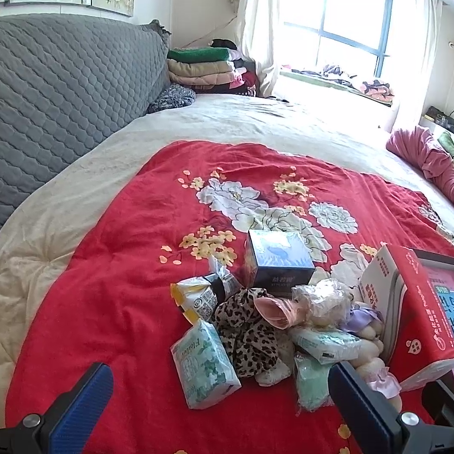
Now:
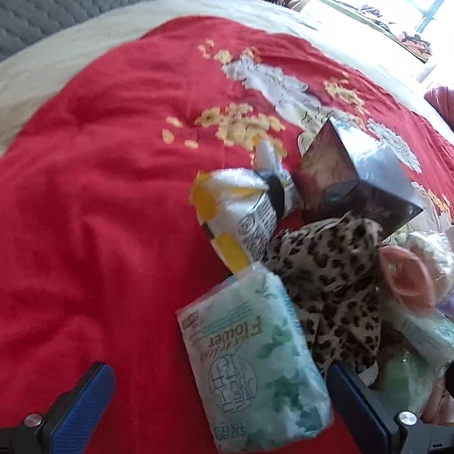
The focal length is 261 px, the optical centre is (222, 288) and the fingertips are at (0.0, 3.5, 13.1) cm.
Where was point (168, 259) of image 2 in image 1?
[166, 325]
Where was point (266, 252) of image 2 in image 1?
[209, 314]
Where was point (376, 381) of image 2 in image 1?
[292, 374]
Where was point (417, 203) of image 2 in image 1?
[309, 266]
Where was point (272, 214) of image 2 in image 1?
[213, 296]
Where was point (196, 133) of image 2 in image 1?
[180, 254]
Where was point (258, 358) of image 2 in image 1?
[198, 354]
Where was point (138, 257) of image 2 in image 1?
[151, 325]
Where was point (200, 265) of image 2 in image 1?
[181, 326]
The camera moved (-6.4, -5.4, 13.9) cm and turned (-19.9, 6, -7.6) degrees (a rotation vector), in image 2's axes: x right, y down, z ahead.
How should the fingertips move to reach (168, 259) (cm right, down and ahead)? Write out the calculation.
In image 1: (166, 325)
Lens distortion: small
With the camera's turn undone = (166, 325) rotated by (19.9, -6, 7.6) degrees = (137, 223)
Parallax in y = 223 - 259 = -36 px
Pixels from centre = 223 - 288 = -65 px
Depth = (focal length * move down - pixels from centre * move ahead) / parallax = (261 * (-5.4) - (-65) * 13.9) / (-36) = (-1409.4 - (-903.5)) / (-36) = -505.9 / (-36) = 14.1 cm
Right of the camera = (x - centre x) * depth / focal length = (168 - 222) * 14.1 / 261 = -2.9 cm
Down from the camera = (y - centre y) * depth / focal length = (259 - 288) * 14.1 / 261 = -1.6 cm
Offset = (right, down, depth) - fingertips = (-2.9, -1.6, 14.1) - (0.0, 3.5, 13.1) = (-2.9, -5.1, 1.0) cm
Between the fingers? no
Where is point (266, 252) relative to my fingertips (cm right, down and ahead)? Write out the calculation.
In image 1: (209, 314)
Lens distortion: small
With the camera's turn undone = (209, 314) rotated by (19.9, -6, 7.6) degrees = (183, 218)
Parallax in x = 183 - 266 = -83 px
Pixels from centre = 183 - 222 = -39 px
Depth = (focal length * move right - pixels from centre * move ahead) / parallax = (261 * (-6.4) - (-39) * 13.9) / (-83) = (-1670.4 - (-542.1)) / (-83) = -1128.3 / (-83) = 13.6 cm
Right of the camera = (x - centre x) * depth / focal length = (266 - 222) * 13.6 / 261 = 2.3 cm
Down from the camera = (y - centre y) * depth / focal length = (252 - 288) * 13.6 / 261 = -1.9 cm
Offset = (right, down, depth) - fingertips = (2.3, -1.9, 13.6) - (0.0, 3.5, 13.1) = (2.3, -5.4, 0.5) cm
Between the fingers? no
